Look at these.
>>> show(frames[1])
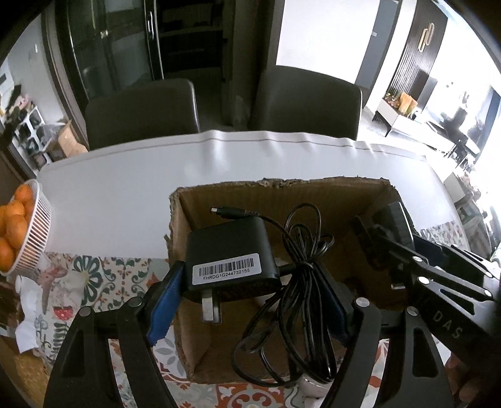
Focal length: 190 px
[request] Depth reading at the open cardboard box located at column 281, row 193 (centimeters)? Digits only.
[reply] 16.9
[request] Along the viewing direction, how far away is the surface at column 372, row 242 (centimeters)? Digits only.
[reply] 12.4
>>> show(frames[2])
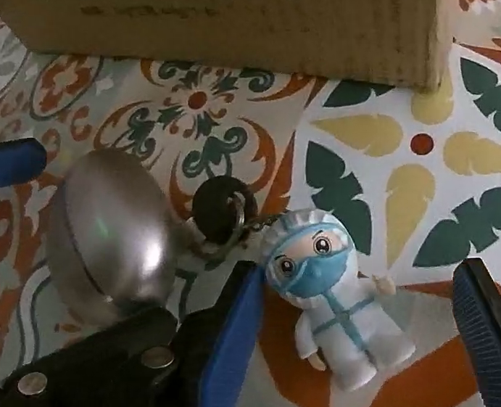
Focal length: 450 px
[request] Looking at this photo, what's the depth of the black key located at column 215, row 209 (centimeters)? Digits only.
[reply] 14.6
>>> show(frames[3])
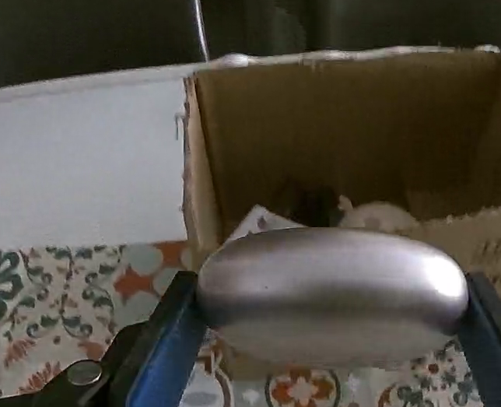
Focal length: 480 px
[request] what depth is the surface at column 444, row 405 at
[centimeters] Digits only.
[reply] 28.3
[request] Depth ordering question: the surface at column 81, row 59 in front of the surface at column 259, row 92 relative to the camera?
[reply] No
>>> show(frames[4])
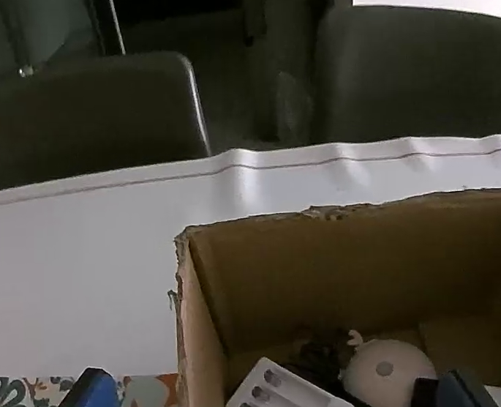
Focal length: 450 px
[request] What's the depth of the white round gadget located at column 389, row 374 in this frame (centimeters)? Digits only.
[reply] 28.8
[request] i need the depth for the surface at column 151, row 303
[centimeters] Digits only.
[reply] 41.2
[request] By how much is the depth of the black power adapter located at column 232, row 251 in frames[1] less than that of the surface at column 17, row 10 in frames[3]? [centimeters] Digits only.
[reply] 52.2
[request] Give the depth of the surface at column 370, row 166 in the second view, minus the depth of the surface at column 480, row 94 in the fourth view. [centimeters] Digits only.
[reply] -52.7
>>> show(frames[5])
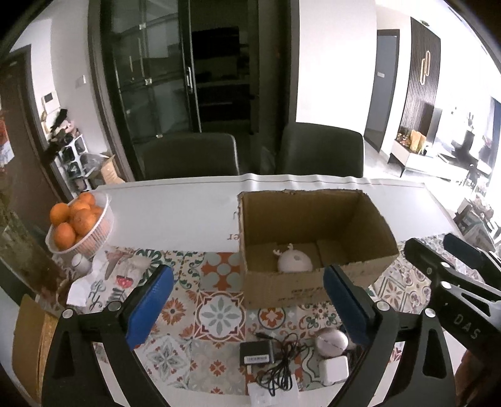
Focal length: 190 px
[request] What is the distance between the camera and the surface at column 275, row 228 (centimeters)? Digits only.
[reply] 37.0
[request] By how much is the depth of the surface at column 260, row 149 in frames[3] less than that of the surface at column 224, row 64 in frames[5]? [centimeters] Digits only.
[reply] 175.2
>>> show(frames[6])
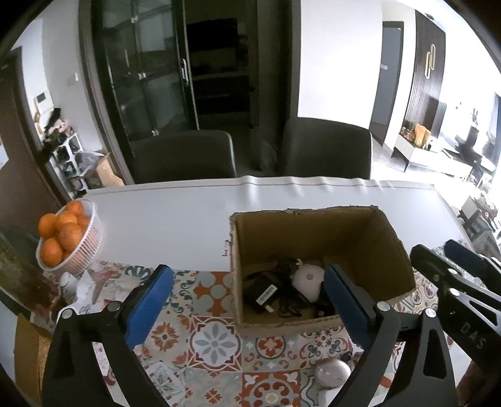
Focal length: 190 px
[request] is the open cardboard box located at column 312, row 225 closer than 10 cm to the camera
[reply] No
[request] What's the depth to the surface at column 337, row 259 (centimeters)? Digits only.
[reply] 35.1
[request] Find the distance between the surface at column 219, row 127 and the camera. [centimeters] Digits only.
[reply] 251.9
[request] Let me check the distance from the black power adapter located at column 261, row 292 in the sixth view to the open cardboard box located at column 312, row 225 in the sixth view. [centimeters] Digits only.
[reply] 13.2
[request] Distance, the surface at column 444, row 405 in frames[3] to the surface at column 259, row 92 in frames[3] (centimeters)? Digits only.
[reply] 24.6
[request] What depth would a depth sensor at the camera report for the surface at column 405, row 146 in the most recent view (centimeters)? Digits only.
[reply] 175.4
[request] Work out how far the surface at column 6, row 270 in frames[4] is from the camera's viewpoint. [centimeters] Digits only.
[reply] 46.5
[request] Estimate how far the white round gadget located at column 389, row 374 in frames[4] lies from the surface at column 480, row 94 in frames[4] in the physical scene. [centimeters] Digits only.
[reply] 56.9
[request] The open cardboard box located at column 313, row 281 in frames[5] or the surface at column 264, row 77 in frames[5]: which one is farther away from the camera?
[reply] surface at column 264, row 77 in frames[5]
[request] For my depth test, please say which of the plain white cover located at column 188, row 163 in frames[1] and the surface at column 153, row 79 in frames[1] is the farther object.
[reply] surface at column 153, row 79 in frames[1]
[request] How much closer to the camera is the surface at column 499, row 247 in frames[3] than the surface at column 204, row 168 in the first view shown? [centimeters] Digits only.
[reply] 14.5
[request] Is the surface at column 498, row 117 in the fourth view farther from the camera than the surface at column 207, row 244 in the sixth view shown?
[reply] Yes
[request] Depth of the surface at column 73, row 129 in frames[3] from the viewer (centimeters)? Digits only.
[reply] 53.6
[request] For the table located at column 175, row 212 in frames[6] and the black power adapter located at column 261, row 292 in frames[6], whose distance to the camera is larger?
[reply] table
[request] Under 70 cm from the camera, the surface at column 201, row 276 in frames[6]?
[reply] Yes
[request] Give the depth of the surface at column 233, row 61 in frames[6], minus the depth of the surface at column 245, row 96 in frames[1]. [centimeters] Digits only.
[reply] 81.1
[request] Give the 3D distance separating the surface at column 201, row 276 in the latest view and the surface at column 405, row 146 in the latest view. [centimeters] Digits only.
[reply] 271.0
